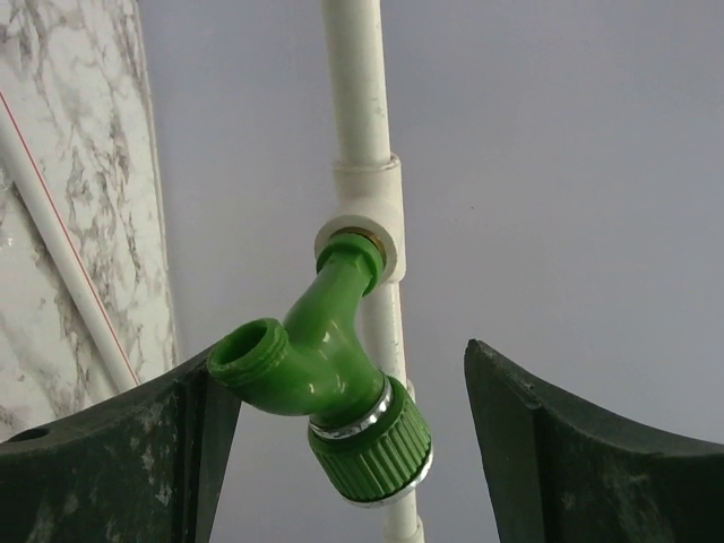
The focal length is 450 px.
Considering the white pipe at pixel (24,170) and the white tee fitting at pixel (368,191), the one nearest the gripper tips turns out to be the white tee fitting.
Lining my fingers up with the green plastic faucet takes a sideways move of 0.4 in to the left.
